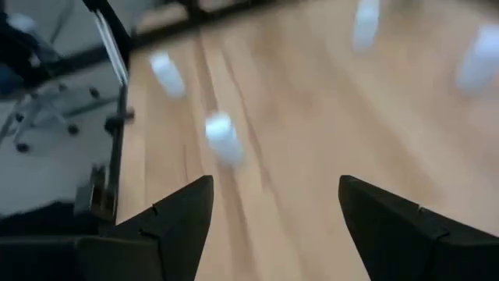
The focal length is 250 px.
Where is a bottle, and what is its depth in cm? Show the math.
Pixel: (165, 70)
Opposite edges: (159, 80), (177, 70)
Apparent size = sqrt((177 - 159)^2 + (80 - 70)^2) = 21 px
True size: about 3.8 cm
Depth = focal length * true size / apparent size = 250 * 3.8 / 21 = 45.2 cm
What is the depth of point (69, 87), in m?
2.040
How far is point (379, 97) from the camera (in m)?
0.396
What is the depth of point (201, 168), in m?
0.383
